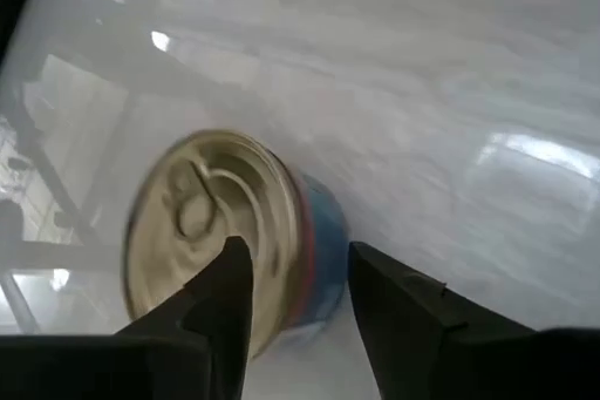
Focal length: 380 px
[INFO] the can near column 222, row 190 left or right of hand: left
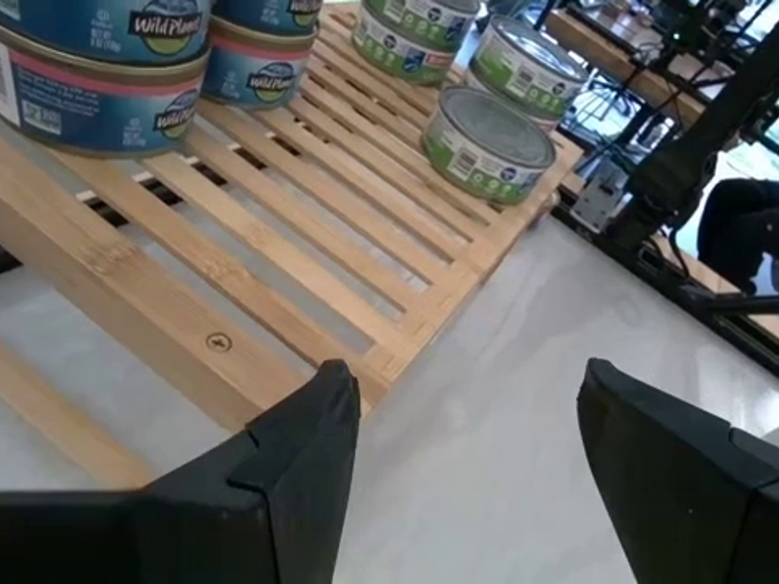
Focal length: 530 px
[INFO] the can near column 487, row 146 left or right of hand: right
